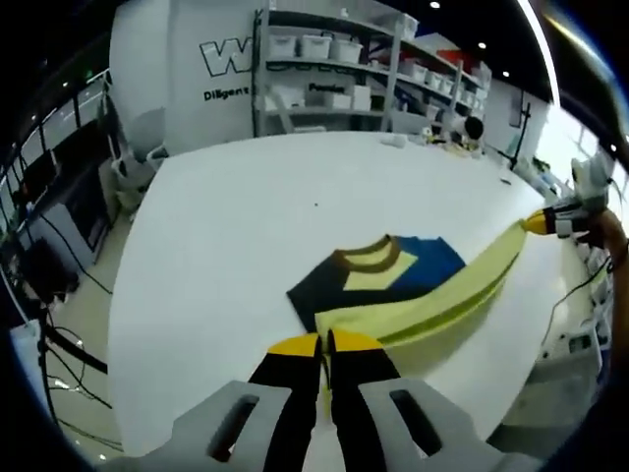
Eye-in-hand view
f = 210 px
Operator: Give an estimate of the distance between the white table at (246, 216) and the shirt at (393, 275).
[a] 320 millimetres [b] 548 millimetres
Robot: a
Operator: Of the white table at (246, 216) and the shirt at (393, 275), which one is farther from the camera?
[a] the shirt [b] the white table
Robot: b
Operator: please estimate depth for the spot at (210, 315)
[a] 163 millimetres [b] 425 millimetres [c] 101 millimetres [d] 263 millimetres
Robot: d
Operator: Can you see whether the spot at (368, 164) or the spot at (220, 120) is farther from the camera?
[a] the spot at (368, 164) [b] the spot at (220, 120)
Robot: b
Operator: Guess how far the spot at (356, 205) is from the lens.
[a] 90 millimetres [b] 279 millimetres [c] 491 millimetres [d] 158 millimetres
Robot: c
